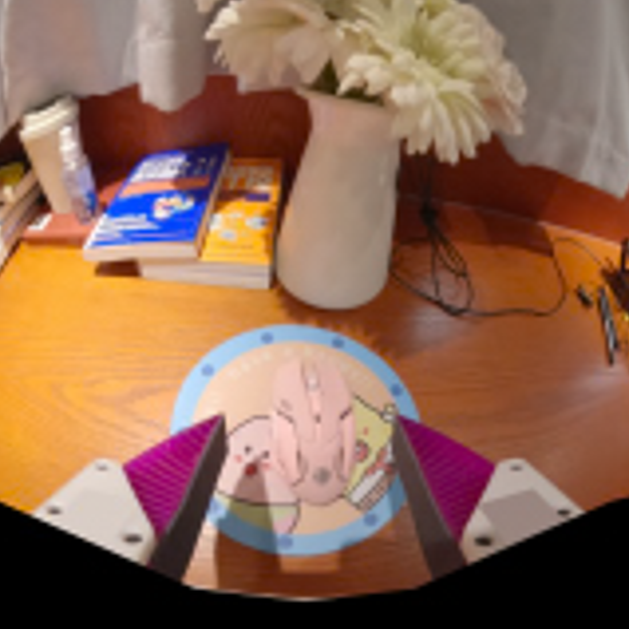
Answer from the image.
Determine whether pixel <354, 397> is located at a distance greater than 4.9 inches from the camera.
Options: Yes | No
-> Yes
From this vantage point, how far off is pixel <488, 199>?
Options: 13.2 inches | 20.1 inches | 30.7 inches | 46.8 inches
-> 20.1 inches
Need depth of pixel <164, 385> from the camera.
Options: 21.1 inches | 6.2 inches | 11.5 inches
-> 11.5 inches
